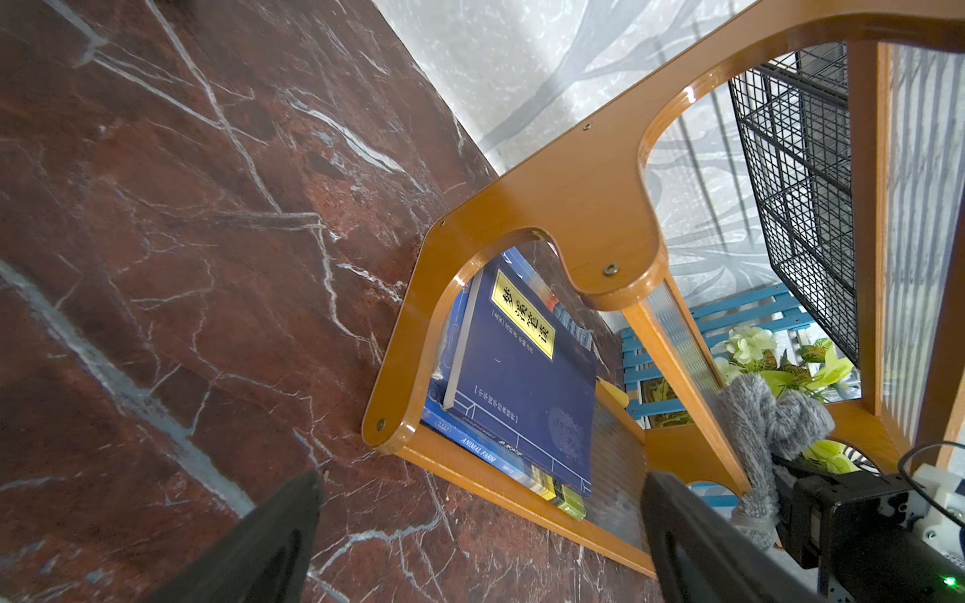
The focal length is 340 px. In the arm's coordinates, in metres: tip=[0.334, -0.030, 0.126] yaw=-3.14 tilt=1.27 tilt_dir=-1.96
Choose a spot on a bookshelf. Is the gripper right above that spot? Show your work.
Bookshelf: pixel (589, 209)
Where the gripper would land: (285, 515)
Error right in the image ≈ 0.041 m
Error up in the image ≈ 0.119 m
Image right, in the arm's axes = (cos(yaw), sin(yaw)) = (cos(-3.14), sin(-3.14)) = (-1.000, -0.002)
Image up, in the arm's axes = (-sin(yaw), cos(yaw)) = (0.002, -1.000)
Move = error right × image right + error up × image up = 0.041 × (-1.000, -0.002) + 0.119 × (0.002, -1.000) = (-0.041, -0.119) m
Target = tip + move = (0.334, -0.030) + (-0.041, -0.119) = (0.293, -0.149) m
Length of the move = √((-0.041)² + (-0.119)²) = 0.126 m
Lined up (within 0.02 m)? 0.126 ≥ 0.02, so no
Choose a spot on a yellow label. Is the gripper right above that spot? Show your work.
Yellow label: pixel (521, 312)
Where the gripper would land: (285, 515)
Error right in the image ≈ 0.125 m
Error up in the image ≈ 0.143 m
Image right, in the arm's axes = (cos(yaw), sin(yaw)) = (cos(-3.14), sin(-3.14)) = (-1.000, -0.002)
Image up, in the arm's axes = (-sin(yaw), cos(yaw)) = (0.002, -1.000)
Move = error right × image right + error up × image up = 0.125 × (-1.000, -0.002) + 0.143 × (0.002, -1.000) = (-0.125, -0.143) m
Target = tip + move = (0.334, -0.030) + (-0.125, -0.143) = (0.209, -0.173) m
Length of the move = √((-0.125)² + (-0.143)²) = 0.190 m
Lined up (within 0.02 m)? 0.190 ≥ 0.02, so no
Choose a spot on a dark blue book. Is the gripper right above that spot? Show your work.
Dark blue book: pixel (521, 385)
Where the gripper would land: (285, 515)
Error right in the image ≈ 0.129 m
Error up in the image ≈ 0.086 m
Image right, in the arm's axes = (cos(yaw), sin(yaw)) = (cos(-3.14), sin(-3.14)) = (-1.000, -0.002)
Image up, in the arm's axes = (-sin(yaw), cos(yaw)) = (0.002, -1.000)
Move = error right × image right + error up × image up = 0.129 × (-1.000, -0.002) + 0.086 × (0.002, -1.000) = (-0.129, -0.086) m
Target = tip + move = (0.334, -0.030) + (-0.129, -0.086) = (0.205, -0.116) m
Length of the move = √((-0.129)² + (-0.086)²) = 0.155 m
Lined up (within 0.02 m)? 0.155 ≥ 0.02, so no
